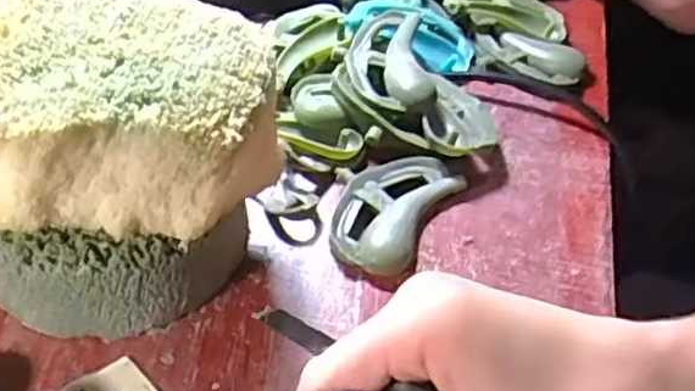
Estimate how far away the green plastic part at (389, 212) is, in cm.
32.3
